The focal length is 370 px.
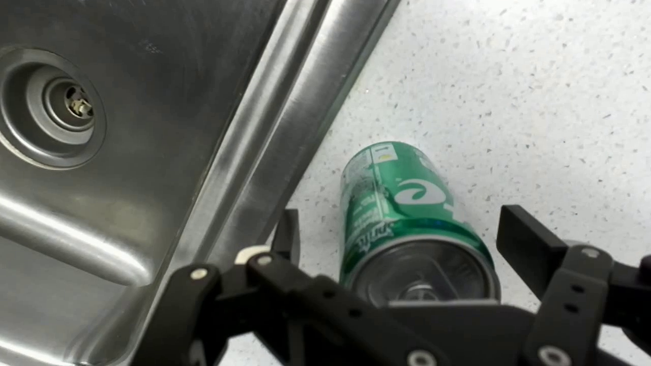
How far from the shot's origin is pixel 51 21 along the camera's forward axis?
0.311 meters

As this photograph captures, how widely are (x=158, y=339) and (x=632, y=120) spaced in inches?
10.36

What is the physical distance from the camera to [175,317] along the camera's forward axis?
0.298 ft

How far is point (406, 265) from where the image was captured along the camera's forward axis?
136 mm

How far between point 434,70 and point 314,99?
72 mm

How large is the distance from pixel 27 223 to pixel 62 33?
19.4cm

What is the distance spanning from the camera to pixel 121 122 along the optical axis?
34.2cm

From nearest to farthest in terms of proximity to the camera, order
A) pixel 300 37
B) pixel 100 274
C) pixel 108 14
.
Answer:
pixel 300 37
pixel 108 14
pixel 100 274

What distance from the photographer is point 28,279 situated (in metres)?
0.347

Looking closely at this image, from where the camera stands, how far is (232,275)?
0.383ft

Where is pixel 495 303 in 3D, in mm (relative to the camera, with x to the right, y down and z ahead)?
(44, 32, 99)

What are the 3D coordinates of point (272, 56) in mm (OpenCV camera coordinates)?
(-28, -63, 185)

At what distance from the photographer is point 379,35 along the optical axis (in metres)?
0.191

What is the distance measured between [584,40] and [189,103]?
0.955 feet

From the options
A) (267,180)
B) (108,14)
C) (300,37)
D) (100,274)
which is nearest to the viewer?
(300,37)

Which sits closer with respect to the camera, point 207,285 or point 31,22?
point 207,285

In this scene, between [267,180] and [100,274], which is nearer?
[267,180]

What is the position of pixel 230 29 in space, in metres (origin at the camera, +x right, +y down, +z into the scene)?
(-0.080, -0.126, 0.306)

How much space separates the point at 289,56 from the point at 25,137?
0.325 m

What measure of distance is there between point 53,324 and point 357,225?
0.319 m

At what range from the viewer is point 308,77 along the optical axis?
7.38 inches

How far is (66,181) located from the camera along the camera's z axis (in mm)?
368

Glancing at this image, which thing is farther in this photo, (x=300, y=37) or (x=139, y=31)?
(x=139, y=31)
